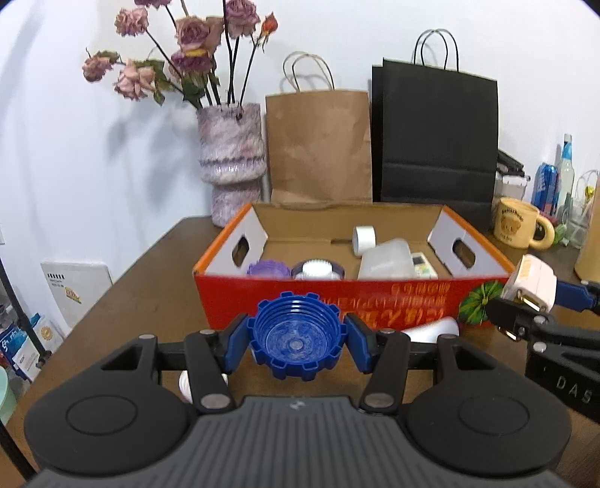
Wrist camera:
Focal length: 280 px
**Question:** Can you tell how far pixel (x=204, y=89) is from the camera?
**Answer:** 43.4 centimeters from the camera.

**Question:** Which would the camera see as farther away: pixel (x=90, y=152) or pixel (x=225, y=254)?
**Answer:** That's pixel (x=90, y=152).

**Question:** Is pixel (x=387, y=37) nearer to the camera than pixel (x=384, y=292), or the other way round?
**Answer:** Closer: pixel (x=384, y=292)

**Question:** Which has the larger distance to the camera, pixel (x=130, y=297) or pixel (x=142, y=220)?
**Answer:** Pixel (x=142, y=220), I'd say.

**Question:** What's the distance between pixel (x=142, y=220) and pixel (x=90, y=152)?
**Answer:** roughly 26.7 centimeters

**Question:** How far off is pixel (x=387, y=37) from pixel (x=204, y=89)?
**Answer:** It comes to 40.2 centimeters.

